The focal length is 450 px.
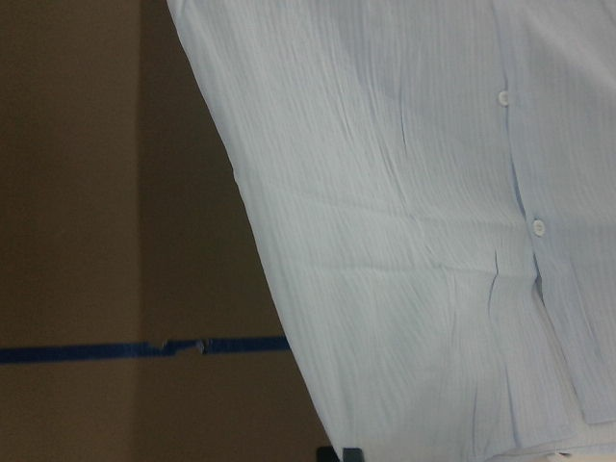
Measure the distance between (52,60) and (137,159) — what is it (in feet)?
0.272

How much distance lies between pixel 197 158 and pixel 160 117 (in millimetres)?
37

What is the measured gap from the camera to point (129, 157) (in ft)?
0.982

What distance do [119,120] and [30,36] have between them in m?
0.077

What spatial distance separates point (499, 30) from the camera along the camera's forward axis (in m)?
0.359

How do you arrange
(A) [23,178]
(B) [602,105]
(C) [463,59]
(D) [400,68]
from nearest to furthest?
(A) [23,178]
(D) [400,68]
(C) [463,59]
(B) [602,105]

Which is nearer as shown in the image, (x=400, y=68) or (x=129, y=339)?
(x=129, y=339)

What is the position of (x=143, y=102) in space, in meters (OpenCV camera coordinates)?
(-0.112, -0.089, 0.303)

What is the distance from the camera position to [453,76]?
1.120 feet

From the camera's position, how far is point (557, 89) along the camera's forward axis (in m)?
0.371

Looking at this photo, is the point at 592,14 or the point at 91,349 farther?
the point at 592,14

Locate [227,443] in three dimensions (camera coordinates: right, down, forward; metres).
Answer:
(-0.054, 0.140, 0.298)

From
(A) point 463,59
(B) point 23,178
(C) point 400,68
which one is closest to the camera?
(B) point 23,178

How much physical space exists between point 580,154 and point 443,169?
13.2 centimetres

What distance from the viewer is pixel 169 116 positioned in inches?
12.07

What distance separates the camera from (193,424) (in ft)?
0.967

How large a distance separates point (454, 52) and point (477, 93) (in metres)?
0.036

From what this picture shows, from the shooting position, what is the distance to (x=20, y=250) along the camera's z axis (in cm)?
28.0

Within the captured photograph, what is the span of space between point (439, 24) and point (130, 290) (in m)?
0.295

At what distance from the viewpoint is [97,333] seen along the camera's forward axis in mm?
288

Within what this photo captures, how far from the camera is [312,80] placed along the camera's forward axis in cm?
29.0

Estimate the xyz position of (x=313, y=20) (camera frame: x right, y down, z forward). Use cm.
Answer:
(0.3, -14.2, 29.7)

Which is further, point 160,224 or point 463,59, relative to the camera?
point 463,59
